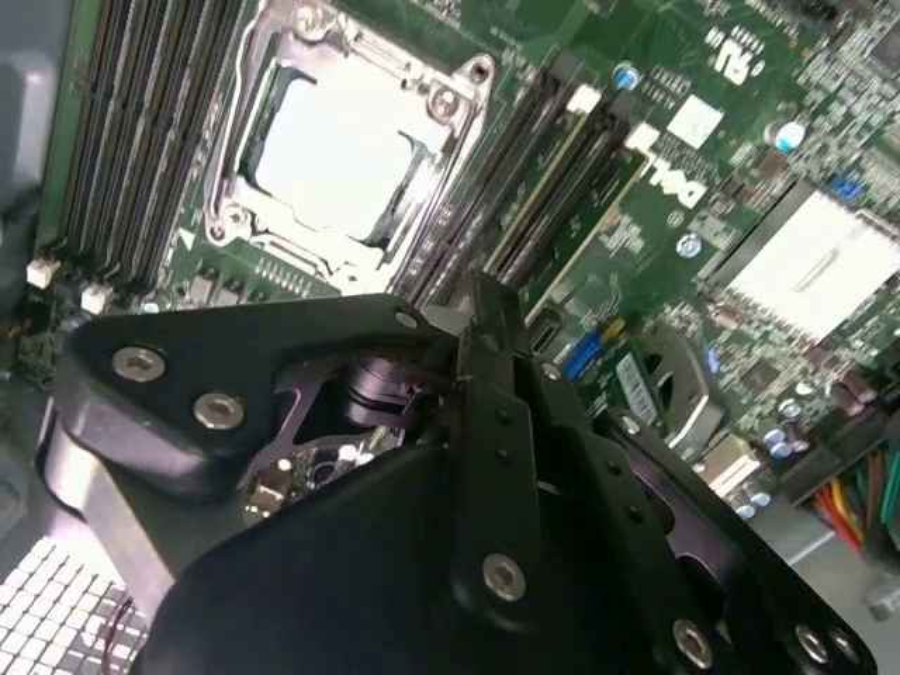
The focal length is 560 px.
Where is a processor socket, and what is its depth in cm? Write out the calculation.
Position in the image: (348, 137)
Edge pixels: (304, 270), (378, 36)
Size in pixels = √((378 − 304)² + (270 − 36)²) = 245 px
Actual size ≈ 8.3 cm
Depth = focal length × actual size / size in pixels = 560 × 8.3 / 245 = 19.0 cm
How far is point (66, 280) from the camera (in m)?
0.20
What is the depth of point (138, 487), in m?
0.07
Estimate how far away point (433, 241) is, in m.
0.20
